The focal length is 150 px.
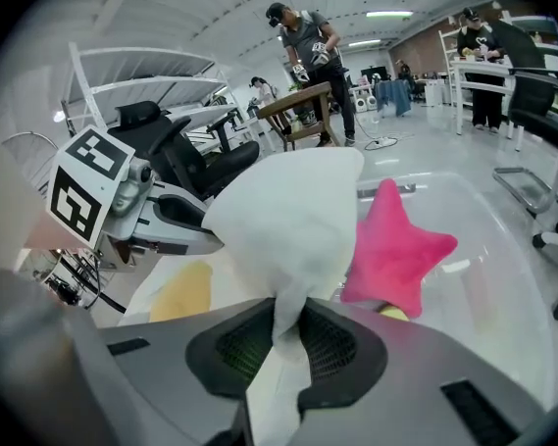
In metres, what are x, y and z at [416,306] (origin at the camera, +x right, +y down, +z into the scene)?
(0.368, 0.227, 0.280)

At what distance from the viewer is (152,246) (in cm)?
13.4

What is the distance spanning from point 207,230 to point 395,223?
0.380 metres

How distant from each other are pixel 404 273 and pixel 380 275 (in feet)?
0.180

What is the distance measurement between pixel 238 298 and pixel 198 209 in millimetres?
244

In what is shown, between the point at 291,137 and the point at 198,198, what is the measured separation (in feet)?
3.593

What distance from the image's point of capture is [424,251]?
0.810 feet

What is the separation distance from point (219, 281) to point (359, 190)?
1.580 ft

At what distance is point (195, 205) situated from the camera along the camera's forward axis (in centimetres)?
18.4

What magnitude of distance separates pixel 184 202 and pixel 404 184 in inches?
19.27

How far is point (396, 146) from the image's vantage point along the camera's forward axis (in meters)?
1.158

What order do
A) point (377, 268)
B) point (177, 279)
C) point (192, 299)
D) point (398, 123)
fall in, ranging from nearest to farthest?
point (377, 268)
point (192, 299)
point (177, 279)
point (398, 123)

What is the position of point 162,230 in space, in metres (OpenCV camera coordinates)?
(-0.121, 0.008, 0.134)

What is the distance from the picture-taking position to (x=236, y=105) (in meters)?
2.155

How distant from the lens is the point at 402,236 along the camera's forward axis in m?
0.280

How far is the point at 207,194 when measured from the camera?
2.444 ft

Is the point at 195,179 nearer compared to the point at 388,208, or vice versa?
the point at 388,208

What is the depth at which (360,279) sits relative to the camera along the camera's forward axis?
0.331 m

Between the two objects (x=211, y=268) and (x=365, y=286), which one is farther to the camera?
(x=211, y=268)

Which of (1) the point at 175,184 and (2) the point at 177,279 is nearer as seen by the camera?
(2) the point at 177,279

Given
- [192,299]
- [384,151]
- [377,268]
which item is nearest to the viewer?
[377,268]

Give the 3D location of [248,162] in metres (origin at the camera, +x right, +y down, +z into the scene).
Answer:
(-0.158, -0.312, 0.734)

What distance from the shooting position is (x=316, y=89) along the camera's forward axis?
35.60 inches
